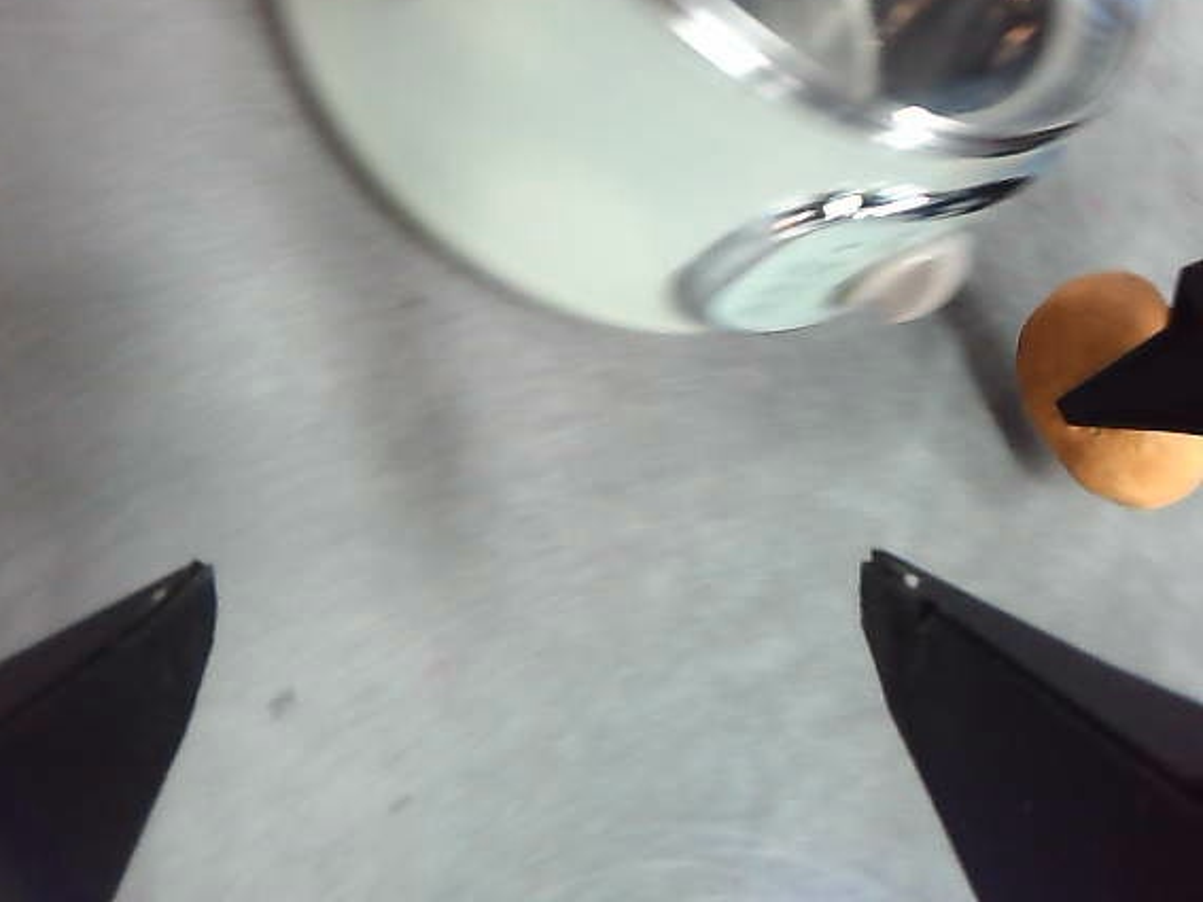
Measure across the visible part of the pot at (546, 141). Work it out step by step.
Actual span: about 21.6 cm
Edges: (317, 108), (1100, 108)
Span in pixels = 1100 - 317 = 783 px
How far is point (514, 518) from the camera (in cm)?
29.9
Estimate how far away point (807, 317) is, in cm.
28.9
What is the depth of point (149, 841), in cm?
23.2
